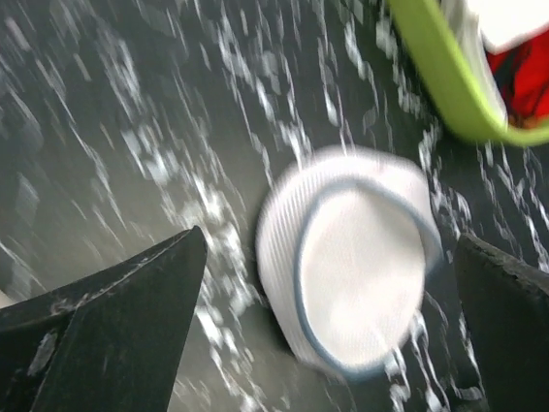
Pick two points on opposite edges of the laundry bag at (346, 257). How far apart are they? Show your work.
Real size ~ 16.7 cm
Opposite edges: (259, 221), (423, 290)
Apparent size = sqrt((423 - 259)**2 + (290 - 221)**2) = 178 px
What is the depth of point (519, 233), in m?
0.52
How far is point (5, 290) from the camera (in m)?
0.28
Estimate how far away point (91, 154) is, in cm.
32.6
